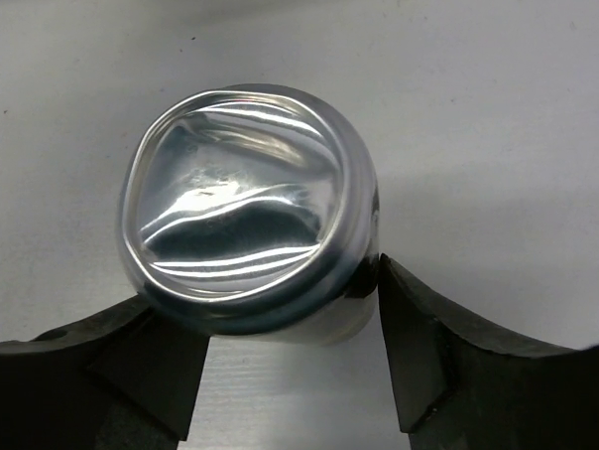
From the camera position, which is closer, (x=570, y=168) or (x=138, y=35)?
(x=570, y=168)

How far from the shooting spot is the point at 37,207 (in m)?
0.265

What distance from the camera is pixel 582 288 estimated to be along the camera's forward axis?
194 millimetres

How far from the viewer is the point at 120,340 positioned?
0.079 meters

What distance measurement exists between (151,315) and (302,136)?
5.7cm

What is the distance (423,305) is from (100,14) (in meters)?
0.352

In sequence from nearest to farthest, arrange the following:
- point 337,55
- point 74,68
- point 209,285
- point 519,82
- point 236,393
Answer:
1. point 209,285
2. point 236,393
3. point 519,82
4. point 337,55
5. point 74,68

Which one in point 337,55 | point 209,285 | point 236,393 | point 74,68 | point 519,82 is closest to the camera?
point 209,285

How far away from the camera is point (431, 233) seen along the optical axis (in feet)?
0.710

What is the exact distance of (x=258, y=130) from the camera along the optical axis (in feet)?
0.259

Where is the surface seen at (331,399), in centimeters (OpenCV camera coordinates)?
(1.6, 8.8, 19.7)

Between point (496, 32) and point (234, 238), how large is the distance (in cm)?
26.4

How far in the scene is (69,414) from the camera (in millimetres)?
65

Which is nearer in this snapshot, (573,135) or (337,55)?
(573,135)

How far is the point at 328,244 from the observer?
6.9 cm

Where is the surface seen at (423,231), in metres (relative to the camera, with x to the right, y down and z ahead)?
(0.070, 0.004, 0.218)

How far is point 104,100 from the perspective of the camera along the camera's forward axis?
0.287 m

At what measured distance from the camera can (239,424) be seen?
0.659 ft

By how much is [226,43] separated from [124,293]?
189 millimetres

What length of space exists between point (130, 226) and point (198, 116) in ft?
0.088

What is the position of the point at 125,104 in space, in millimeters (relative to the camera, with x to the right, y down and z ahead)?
(-125, -87, 283)

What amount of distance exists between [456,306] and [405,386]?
0.027m

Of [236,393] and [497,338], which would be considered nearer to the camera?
[497,338]
